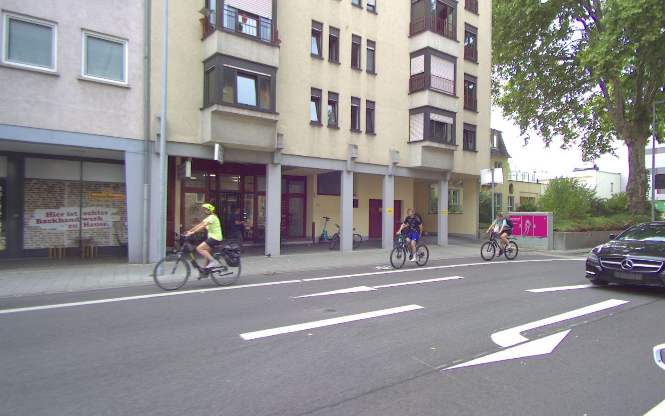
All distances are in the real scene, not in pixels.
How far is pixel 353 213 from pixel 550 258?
895 cm

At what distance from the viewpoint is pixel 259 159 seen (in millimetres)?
12859

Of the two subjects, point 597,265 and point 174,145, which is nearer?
point 597,265

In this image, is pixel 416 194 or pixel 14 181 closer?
pixel 14 181

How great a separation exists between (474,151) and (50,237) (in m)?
19.6

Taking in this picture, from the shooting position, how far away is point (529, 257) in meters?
12.4

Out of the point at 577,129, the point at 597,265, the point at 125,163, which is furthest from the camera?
the point at 577,129

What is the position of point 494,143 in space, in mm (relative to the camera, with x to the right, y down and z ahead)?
(17785, -6815, 37786)

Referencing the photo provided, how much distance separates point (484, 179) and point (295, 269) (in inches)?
413

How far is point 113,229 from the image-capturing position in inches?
513

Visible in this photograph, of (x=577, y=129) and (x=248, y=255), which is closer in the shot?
(x=248, y=255)

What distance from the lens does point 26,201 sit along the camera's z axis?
1174cm

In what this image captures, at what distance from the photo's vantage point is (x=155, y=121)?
10.6 metres

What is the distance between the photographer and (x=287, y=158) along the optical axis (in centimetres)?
1343

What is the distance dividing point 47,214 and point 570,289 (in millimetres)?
15526

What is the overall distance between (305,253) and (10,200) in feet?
32.5

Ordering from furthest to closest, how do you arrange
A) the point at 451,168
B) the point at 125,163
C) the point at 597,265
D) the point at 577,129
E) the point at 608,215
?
the point at 577,129 > the point at 608,215 > the point at 451,168 > the point at 125,163 > the point at 597,265

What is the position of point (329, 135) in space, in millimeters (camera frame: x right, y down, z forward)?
(-108, -2863, 14344)

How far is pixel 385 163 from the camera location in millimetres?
16009

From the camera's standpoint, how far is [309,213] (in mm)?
17558

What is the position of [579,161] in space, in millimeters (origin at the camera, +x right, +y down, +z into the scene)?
(23510, -4282, 32700)

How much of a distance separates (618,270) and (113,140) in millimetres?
13386

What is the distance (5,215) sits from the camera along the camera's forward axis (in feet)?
37.6
